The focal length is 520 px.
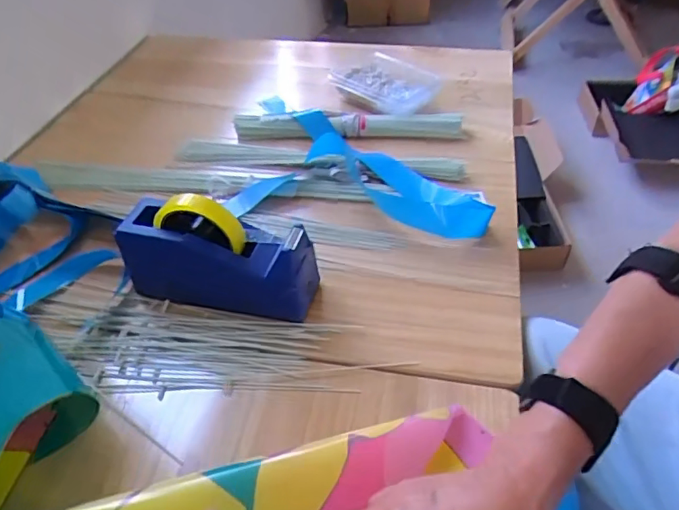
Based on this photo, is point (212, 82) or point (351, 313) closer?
point (351, 313)

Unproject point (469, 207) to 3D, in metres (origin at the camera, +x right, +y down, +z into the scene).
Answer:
(0.159, -0.058, 0.637)

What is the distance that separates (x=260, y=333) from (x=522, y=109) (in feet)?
3.991

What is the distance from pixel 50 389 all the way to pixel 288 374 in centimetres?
21.0

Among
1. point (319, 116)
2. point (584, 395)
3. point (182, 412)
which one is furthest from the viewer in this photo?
point (319, 116)

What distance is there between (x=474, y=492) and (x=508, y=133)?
0.625 metres

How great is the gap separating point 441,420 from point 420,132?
481 mm

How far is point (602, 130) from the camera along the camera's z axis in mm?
1576

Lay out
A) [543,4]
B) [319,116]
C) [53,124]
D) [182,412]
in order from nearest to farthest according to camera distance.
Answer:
[182,412] → [319,116] → [53,124] → [543,4]

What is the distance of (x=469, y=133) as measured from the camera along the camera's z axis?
0.812 meters

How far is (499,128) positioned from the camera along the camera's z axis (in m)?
0.828

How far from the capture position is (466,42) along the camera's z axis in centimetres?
263.1

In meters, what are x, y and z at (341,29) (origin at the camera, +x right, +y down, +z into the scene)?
(0.012, -1.017, 2.365)

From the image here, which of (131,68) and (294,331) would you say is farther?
(131,68)

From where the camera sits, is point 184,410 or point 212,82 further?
point 212,82

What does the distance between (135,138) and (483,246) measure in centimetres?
62.6

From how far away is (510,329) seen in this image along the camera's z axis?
0.548 meters

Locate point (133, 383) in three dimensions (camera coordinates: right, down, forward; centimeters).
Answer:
(-20.7, 12.8, 53.1)

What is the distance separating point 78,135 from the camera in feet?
3.043

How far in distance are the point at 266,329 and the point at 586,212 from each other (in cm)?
109.4

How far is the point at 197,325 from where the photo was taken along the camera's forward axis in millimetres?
570

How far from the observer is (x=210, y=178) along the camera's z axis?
0.754 metres

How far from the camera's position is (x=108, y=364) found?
544mm
